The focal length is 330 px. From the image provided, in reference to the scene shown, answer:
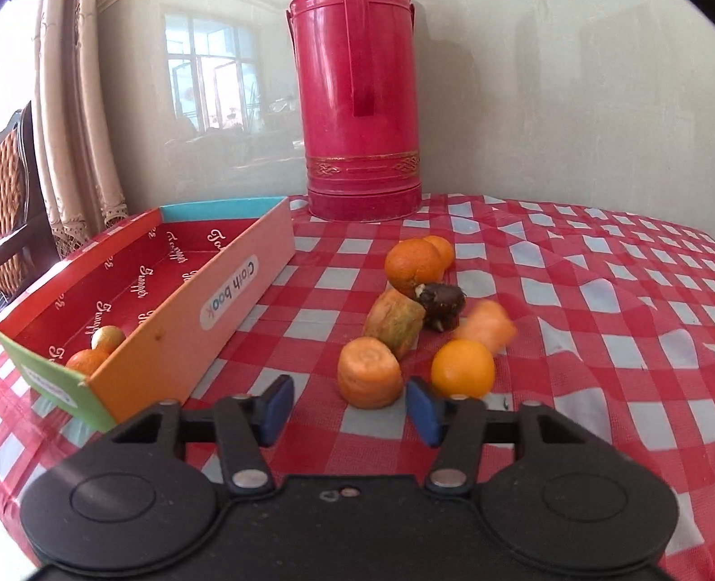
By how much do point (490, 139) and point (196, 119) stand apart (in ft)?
1.664

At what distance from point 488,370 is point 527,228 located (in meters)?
0.253

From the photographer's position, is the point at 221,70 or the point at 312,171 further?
the point at 221,70

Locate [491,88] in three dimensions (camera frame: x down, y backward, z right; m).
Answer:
(-0.300, -0.403, 0.199)

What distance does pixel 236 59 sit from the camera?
44.5 centimetres

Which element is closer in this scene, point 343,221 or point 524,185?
point 343,221

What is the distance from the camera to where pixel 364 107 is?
31.4 cm

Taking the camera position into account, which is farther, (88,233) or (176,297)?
(88,233)

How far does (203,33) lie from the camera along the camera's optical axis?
42.0 cm

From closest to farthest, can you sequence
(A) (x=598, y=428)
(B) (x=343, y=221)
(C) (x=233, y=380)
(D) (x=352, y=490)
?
(D) (x=352, y=490)
(A) (x=598, y=428)
(C) (x=233, y=380)
(B) (x=343, y=221)

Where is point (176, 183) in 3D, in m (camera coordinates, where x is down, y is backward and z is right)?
(-0.221, -0.585, -0.365)

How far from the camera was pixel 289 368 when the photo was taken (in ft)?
0.627

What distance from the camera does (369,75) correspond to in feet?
0.943

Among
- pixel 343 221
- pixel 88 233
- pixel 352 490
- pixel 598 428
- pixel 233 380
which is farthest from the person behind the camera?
pixel 88 233

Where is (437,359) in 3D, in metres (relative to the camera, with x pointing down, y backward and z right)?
(0.032, -0.154, 0.038)

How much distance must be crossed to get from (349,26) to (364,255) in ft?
0.759

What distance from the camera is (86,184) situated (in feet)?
1.693

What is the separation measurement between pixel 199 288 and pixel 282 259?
0.401 feet

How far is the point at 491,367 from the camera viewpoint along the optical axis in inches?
5.82

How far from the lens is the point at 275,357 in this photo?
7.87 inches

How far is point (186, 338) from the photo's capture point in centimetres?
16.8

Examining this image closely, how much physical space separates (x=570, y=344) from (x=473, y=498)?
0.178 m

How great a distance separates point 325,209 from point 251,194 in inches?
9.56
